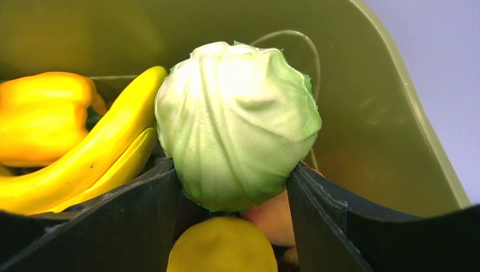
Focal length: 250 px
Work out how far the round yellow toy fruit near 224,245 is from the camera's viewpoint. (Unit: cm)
The depth is 14.9 cm.
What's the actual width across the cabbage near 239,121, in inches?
Looks like 3.1 in.
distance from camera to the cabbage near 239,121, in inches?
Looks like 4.1 in.
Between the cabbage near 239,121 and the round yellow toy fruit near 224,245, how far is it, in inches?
Around 3.4 in, point to point.
